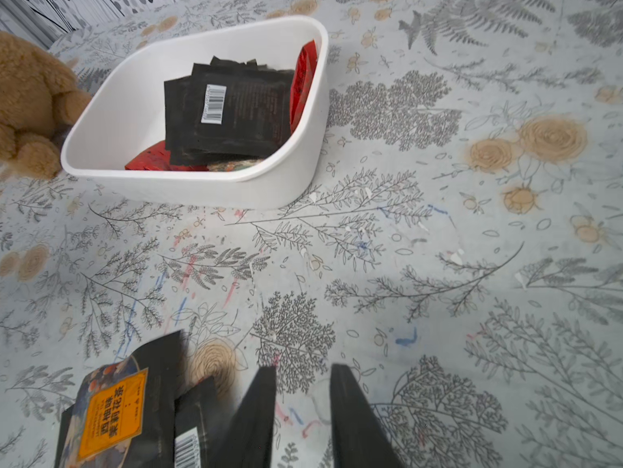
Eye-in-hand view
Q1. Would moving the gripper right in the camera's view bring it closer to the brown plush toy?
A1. no

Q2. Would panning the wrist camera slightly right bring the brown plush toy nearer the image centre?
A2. no

